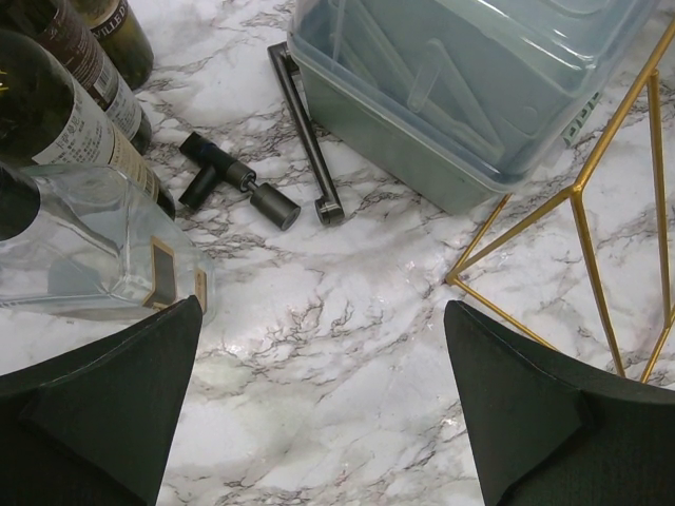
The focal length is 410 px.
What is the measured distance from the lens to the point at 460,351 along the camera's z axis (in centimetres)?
13.2

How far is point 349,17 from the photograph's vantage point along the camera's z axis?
0.26 metres

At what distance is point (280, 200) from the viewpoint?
0.37m

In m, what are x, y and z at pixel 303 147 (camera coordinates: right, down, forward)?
(-0.038, -0.111, 0.412)

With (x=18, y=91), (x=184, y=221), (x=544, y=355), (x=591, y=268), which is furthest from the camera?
(x=184, y=221)

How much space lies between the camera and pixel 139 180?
0.30m

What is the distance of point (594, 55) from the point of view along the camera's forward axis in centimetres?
20.4

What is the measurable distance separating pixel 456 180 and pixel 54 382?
302mm

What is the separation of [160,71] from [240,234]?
197 mm

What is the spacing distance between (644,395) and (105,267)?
19.2cm

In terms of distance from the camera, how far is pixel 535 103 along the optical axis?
0.781 feet

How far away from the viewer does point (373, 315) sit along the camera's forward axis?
1.240ft

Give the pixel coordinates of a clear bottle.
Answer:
(74, 264)

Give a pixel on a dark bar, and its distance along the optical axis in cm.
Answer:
(306, 125), 39.0 cm

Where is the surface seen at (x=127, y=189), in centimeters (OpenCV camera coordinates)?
(-10.3, -3.3, 19.7)

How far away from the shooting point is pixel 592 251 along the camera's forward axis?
8.43 inches

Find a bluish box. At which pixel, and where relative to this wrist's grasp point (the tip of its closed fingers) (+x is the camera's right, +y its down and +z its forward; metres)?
[464, 94], offset (0.086, -0.123, 0.113)

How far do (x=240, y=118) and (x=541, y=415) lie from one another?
40.2 cm

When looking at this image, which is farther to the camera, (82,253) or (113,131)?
(113,131)

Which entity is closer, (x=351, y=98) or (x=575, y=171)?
(x=351, y=98)
